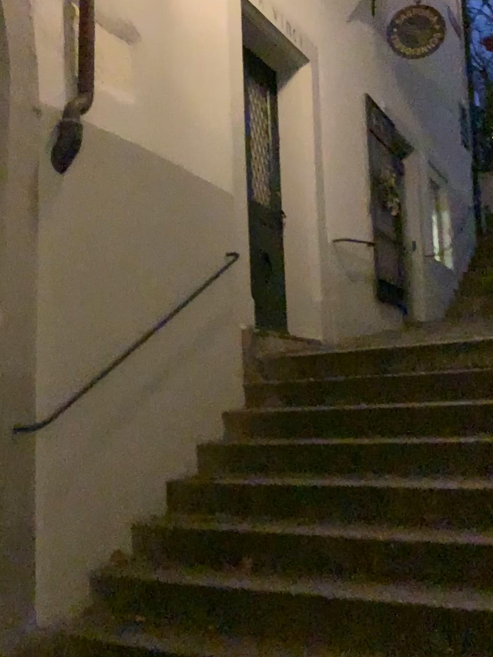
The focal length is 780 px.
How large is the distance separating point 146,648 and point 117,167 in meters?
2.23

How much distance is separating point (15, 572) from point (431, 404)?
229cm

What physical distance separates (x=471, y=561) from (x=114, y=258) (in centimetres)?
210

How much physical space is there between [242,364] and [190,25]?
83.7 inches

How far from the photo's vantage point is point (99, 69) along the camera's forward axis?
3808 mm

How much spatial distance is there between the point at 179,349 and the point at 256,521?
1093mm

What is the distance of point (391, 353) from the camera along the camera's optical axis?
4862 mm

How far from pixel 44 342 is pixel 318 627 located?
1625 mm

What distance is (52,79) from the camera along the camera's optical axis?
3.56m

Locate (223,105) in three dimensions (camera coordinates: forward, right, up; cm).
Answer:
(495, -15, 143)

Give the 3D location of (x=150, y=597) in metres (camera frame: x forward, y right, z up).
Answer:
(3.38, -0.41, -1.16)

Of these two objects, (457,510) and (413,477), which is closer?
(457,510)

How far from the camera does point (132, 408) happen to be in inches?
151

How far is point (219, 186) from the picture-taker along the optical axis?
16.0 ft

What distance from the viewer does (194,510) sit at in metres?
3.88

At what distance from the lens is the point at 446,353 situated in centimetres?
462

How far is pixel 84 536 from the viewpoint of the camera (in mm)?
3460

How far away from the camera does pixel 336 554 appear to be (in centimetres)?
328

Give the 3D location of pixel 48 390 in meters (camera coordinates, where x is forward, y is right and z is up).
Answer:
(3.39, -0.87, -0.27)
